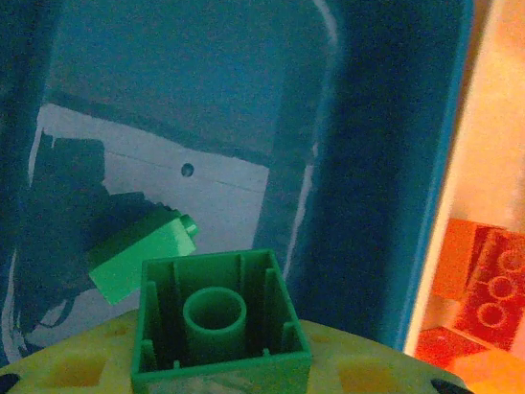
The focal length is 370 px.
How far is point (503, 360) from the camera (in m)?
0.222
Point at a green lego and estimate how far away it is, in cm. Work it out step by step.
Location: (164, 234)
Edge pixels: (94, 282), (191, 218)
Size in pixels = √((191 − 94)² + (282 − 218)²) = 116 px
True size ≈ 4.3 cm
Depth = focal length × true size ÷ size in pixels = 370 × 4.3 ÷ 116 = 13.7 cm
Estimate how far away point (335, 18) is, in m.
0.185
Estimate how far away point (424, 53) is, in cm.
15.1
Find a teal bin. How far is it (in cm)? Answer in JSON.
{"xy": [274, 104], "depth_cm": 18.3}
